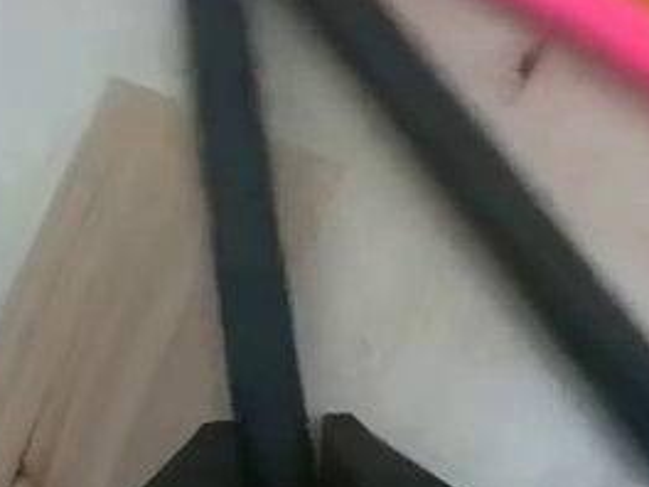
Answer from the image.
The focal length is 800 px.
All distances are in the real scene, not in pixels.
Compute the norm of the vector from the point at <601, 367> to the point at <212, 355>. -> 4.5 centimeters
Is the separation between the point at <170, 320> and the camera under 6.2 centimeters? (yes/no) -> no
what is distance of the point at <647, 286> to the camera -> It's roughly 9.8 centimeters from the lens.
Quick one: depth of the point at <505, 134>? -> I'd estimate 10.2 centimeters.
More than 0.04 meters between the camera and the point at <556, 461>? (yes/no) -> yes
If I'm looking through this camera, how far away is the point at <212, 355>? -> Approximately 9.4 centimeters.
